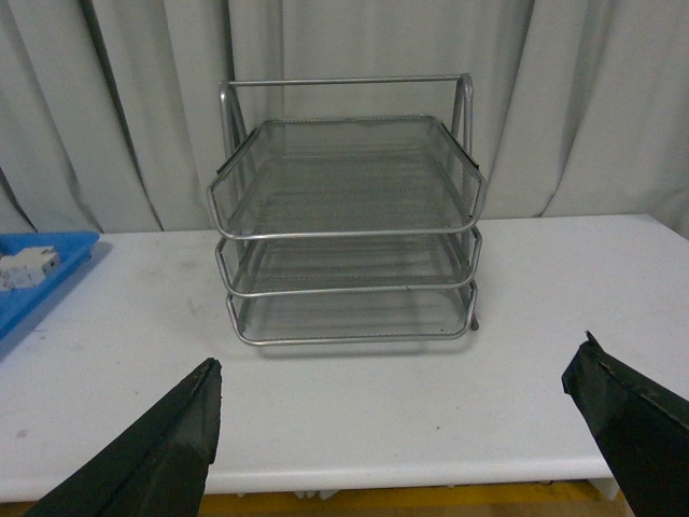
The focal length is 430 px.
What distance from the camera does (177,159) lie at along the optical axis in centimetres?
66.7

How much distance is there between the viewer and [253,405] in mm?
418

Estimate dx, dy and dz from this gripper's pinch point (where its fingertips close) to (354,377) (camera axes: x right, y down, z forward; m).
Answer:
(0.002, 0.096, 0.345)

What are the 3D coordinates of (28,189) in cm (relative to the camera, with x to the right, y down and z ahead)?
(-50.4, -11.9, 67.6)

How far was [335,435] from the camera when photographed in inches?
15.20

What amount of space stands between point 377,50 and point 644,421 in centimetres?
60.8

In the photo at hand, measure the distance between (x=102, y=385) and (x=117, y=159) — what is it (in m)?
0.363

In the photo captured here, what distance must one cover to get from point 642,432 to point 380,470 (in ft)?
1.024

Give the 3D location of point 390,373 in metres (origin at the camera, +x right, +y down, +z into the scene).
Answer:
(0.047, 0.114, 0.448)

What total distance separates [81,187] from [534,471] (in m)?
0.736

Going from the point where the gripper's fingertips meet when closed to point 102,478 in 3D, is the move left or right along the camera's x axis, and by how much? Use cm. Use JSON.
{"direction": "left", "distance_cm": 4.5}

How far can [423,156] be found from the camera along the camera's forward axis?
2.198 feet

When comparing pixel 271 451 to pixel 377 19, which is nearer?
pixel 271 451

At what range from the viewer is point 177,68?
1.923 ft

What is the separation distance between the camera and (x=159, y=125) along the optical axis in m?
0.636

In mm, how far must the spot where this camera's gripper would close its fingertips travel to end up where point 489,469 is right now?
315

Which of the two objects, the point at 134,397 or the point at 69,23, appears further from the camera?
the point at 69,23

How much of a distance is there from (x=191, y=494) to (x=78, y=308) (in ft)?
1.902

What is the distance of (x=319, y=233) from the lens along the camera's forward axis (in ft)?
1.222

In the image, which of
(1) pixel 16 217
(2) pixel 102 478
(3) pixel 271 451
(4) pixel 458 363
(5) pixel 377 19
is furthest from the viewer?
(1) pixel 16 217

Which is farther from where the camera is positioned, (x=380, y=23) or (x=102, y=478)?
(x=380, y=23)

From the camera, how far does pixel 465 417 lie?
39.7 centimetres

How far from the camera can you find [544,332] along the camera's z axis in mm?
498

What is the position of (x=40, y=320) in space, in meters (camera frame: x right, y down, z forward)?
(-0.391, 0.073, 0.544)

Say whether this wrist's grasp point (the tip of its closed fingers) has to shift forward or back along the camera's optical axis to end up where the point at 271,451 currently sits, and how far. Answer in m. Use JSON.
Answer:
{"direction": "forward", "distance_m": 0.273}

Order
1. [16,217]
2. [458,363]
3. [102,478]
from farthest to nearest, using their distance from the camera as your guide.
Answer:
[16,217]
[458,363]
[102,478]

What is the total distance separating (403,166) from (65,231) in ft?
1.886
